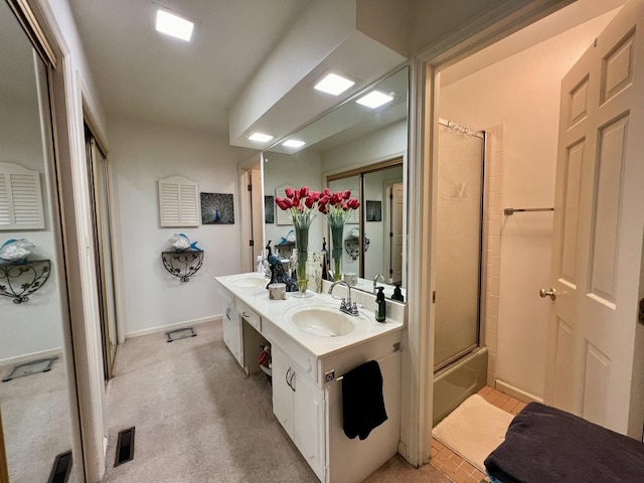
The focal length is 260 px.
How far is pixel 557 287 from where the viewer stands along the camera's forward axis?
1.51 meters

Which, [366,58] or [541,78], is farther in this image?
[541,78]

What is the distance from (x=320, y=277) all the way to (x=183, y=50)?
200cm

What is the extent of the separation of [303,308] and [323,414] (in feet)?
2.19

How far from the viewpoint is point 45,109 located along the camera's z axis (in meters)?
1.17

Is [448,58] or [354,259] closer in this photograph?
[448,58]

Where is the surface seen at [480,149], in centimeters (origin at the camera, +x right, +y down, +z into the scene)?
(127, -74, 209)

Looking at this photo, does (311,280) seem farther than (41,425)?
Yes

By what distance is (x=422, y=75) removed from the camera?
1357 millimetres

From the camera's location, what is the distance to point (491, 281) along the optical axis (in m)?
2.16

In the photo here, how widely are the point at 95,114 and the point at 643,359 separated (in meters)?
3.41

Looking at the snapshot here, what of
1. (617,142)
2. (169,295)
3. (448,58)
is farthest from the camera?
(169,295)

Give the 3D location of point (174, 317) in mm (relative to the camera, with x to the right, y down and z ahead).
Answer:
(-1966, 1013, 3469)

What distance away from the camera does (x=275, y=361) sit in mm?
1660

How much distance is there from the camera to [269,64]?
6.40 ft

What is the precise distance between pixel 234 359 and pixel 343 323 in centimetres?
161

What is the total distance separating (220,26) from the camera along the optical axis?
1.68m

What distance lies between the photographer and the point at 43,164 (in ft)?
3.82

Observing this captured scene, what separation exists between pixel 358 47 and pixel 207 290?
11.2 ft

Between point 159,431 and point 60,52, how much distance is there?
225 cm

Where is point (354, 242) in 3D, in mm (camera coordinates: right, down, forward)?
(260, 4, 2068)

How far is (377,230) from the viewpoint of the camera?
1.92 meters

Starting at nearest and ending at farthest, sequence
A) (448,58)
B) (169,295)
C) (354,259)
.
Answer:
(448,58) < (354,259) < (169,295)
